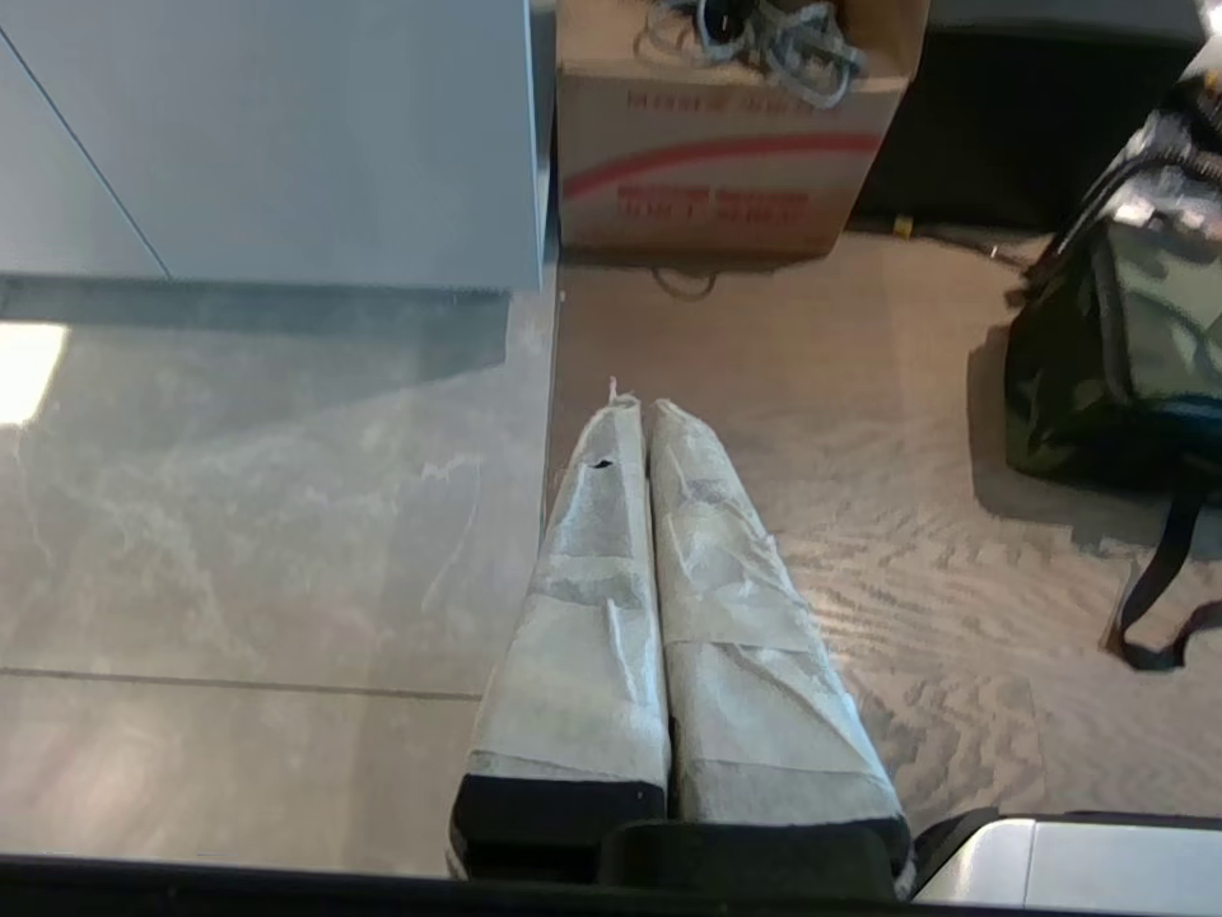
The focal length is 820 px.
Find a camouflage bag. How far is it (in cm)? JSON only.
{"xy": [1194, 341], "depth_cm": 66.1}
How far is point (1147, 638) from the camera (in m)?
0.735
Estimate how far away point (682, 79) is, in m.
0.710
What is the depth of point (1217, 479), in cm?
70.3
